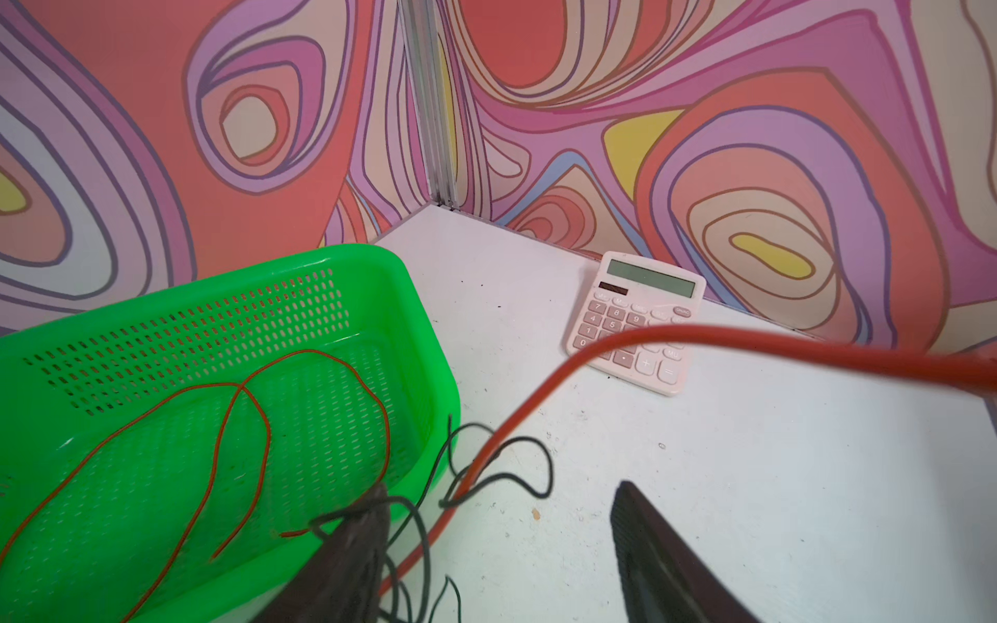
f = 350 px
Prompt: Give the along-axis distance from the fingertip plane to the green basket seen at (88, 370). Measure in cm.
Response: 19.5 centimeters.

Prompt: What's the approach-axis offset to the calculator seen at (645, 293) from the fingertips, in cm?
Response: 30.6 centimeters.

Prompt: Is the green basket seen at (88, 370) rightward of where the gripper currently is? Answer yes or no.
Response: No.

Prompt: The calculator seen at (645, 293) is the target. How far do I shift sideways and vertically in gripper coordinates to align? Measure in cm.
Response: Right by 17.2 centimeters, then down by 8.1 centimeters.

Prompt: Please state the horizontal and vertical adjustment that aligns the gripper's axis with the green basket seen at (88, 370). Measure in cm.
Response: Left by 36.4 centimeters, then down by 9.9 centimeters.

